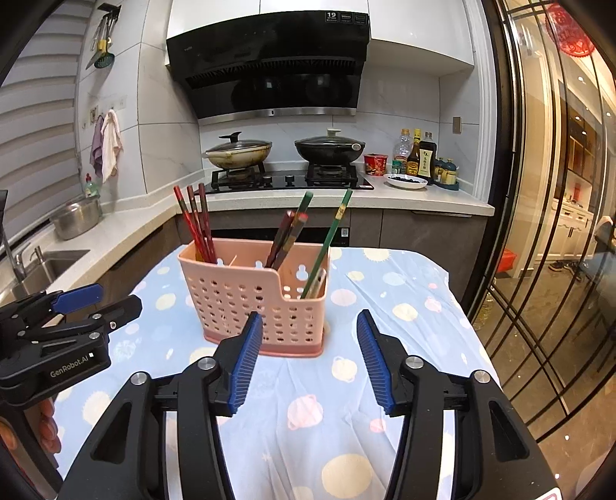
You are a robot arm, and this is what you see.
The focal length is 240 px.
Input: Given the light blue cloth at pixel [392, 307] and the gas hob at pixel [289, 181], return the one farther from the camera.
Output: the gas hob
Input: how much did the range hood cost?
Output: Can't tell the range hood's price from a photo.
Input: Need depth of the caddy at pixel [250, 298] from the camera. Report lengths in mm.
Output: 267 millimeters
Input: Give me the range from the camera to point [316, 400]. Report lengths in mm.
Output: 254 millimeters
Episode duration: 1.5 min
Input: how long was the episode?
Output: 1.5 min
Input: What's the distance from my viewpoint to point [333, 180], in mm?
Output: 974 millimeters
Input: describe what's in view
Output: A kitchen with a pink perforated basket of chopsticks on a patterned tablecloth, dark gripper jaws with blue pads in front, and a stove with two covered pans under a black range hood behind.
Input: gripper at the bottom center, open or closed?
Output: Open
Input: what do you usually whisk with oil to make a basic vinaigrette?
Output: Vinegar
